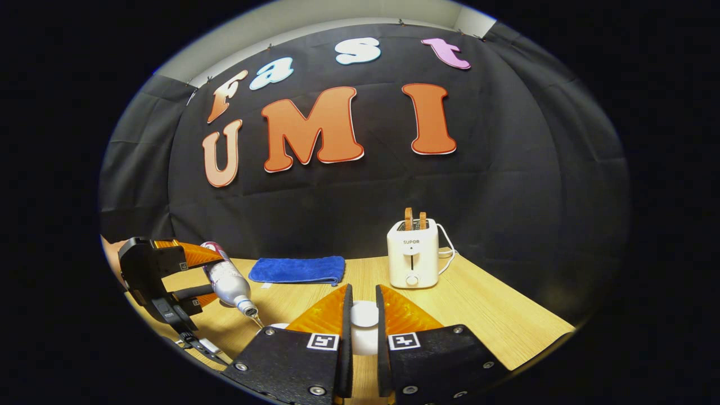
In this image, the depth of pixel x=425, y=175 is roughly 0.55 m.
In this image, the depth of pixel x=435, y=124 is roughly 0.50 m.
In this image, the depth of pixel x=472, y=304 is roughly 0.26 m.
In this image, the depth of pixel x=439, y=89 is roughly 0.46 m.
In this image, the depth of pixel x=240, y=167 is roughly 0.59 m.
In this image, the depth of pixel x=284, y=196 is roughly 0.60 m.
